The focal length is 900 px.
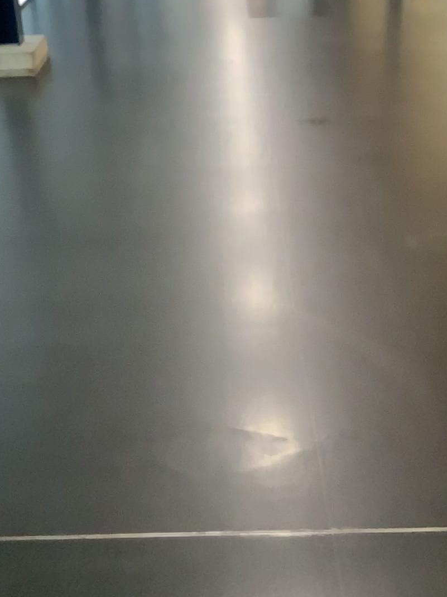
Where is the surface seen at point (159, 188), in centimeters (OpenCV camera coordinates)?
(-28, -48, 392)

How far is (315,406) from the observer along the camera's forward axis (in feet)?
8.28

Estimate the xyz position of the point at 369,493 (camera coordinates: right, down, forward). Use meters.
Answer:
(0.35, 0.46, 2.21)

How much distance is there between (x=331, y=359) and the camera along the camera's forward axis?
272 centimetres

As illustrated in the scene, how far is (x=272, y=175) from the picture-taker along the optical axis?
157 inches

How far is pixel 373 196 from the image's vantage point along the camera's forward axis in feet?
12.4

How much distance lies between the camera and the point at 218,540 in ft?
6.88

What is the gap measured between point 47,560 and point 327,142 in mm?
2797

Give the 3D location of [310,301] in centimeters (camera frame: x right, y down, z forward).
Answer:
(29, 1, 303)

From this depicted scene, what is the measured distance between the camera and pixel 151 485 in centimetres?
226

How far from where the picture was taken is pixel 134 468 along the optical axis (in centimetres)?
231

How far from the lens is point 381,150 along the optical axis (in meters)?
4.24

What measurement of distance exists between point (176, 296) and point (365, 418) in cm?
88

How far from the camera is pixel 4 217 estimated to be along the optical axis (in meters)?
3.70
